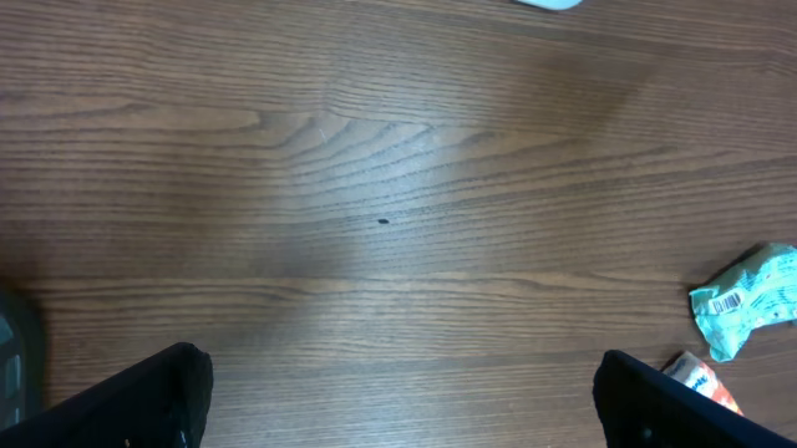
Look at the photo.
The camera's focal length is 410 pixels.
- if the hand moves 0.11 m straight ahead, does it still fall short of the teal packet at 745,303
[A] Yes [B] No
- A
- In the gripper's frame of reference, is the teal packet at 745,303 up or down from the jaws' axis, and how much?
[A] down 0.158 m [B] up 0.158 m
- A
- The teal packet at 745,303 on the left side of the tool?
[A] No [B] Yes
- A
